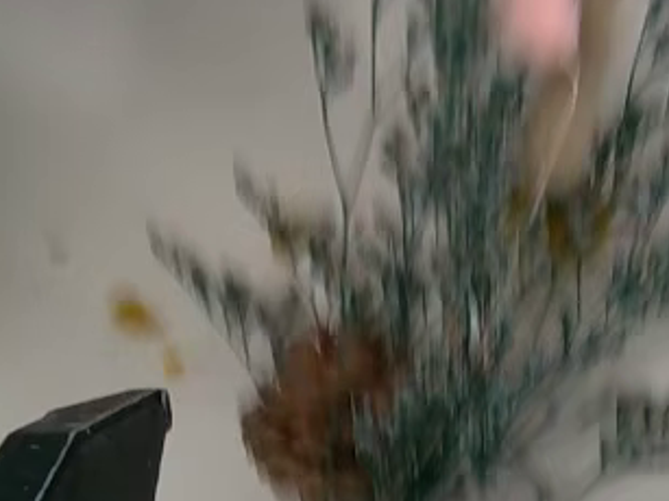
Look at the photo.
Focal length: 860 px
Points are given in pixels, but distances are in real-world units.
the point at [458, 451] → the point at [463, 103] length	9.2 cm
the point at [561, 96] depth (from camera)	18.0 cm
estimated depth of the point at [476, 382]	18.6 cm
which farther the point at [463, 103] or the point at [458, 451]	the point at [463, 103]
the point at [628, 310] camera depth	21.5 cm
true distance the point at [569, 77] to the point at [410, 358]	6.7 cm
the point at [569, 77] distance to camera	17.6 cm
